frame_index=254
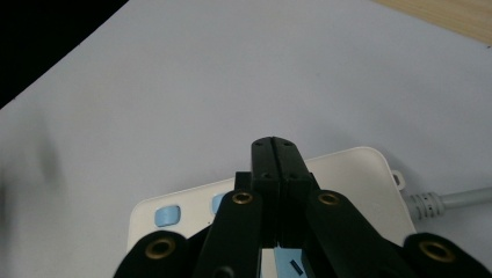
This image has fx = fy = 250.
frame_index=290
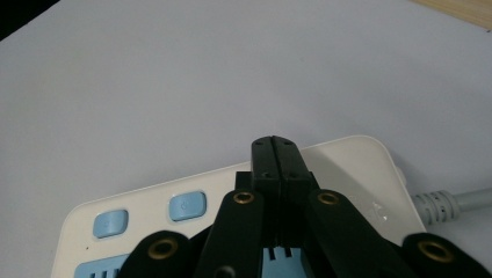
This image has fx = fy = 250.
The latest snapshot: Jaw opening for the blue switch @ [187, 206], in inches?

About 0.4in, judging by the image.

